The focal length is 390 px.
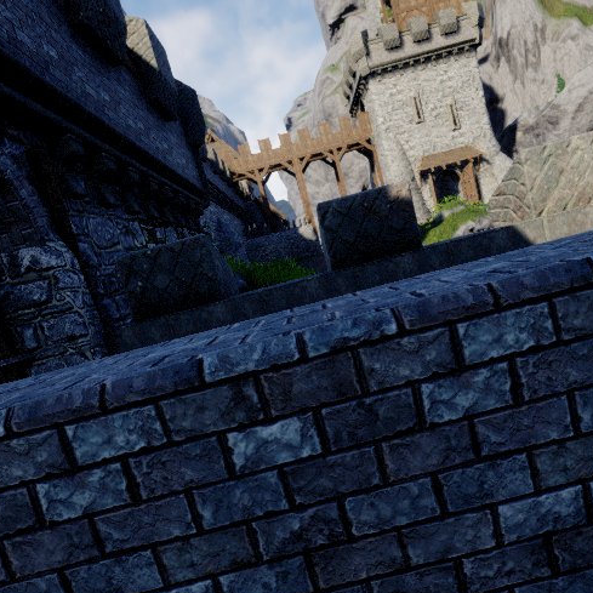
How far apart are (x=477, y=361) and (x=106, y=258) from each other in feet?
21.6

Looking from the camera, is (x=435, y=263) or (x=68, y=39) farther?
(x=68, y=39)

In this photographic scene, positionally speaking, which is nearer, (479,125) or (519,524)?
(519,524)

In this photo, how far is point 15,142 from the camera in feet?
17.2

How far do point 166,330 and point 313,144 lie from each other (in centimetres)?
3673

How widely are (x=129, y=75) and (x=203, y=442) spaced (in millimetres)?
9785

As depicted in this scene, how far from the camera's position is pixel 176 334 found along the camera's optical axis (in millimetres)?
5509

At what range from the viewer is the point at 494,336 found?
1401 millimetres

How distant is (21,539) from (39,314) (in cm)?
439

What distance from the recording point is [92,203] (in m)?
6.76

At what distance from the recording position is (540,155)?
542 cm

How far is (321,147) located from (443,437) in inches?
1586

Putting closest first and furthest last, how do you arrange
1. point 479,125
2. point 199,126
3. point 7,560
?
1. point 7,560
2. point 199,126
3. point 479,125

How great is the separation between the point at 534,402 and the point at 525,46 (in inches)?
2789

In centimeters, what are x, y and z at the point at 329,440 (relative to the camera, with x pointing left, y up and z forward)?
(-13, -55, 145)

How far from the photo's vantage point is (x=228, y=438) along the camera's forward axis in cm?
146

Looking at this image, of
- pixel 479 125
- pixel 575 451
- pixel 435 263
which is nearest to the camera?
pixel 575 451

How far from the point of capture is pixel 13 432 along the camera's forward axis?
148 cm

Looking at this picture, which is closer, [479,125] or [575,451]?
[575,451]

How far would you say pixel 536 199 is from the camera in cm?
548

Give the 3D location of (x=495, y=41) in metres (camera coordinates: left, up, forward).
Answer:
(-29.61, 37.63, 57.53)

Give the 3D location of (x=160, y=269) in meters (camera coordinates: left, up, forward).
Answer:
(1.94, 0.37, 5.72)

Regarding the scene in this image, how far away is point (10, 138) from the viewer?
16.9 feet
